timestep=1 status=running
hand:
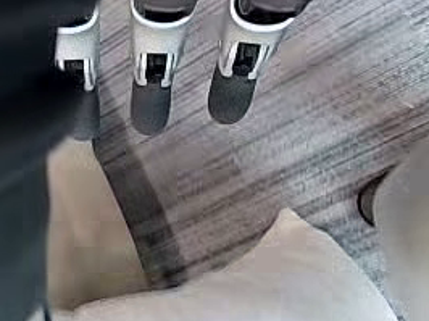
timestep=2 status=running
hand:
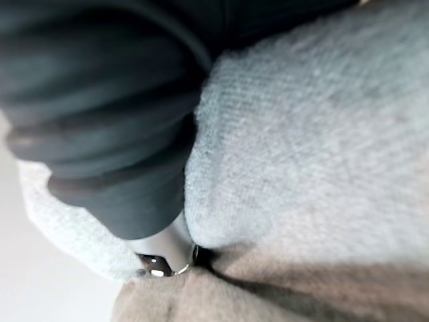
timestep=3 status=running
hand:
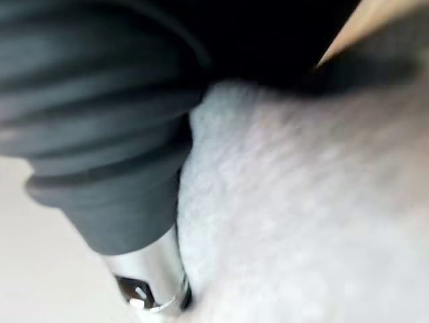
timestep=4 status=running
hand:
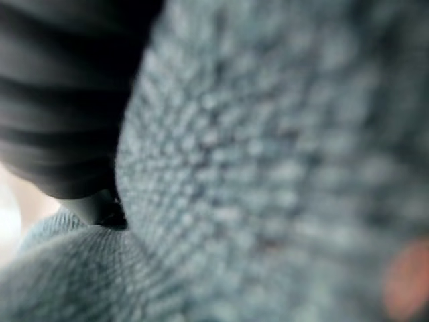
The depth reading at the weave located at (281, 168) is 60 mm.
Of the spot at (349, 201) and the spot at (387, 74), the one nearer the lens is the spot at (387, 74).
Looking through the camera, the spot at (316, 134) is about 60 mm away.
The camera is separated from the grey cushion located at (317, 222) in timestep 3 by 73 mm.
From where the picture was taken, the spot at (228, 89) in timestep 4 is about 36 mm away.
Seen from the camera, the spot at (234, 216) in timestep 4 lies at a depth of 37 mm.
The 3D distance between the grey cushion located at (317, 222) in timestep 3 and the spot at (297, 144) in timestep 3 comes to 29 mm.
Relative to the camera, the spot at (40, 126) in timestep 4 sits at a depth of 42 mm.
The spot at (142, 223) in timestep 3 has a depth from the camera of 81 mm.
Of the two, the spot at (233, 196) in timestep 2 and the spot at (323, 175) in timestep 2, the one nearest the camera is the spot at (323, 175) in timestep 2.
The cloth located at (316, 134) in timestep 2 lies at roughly 46 mm from the camera.
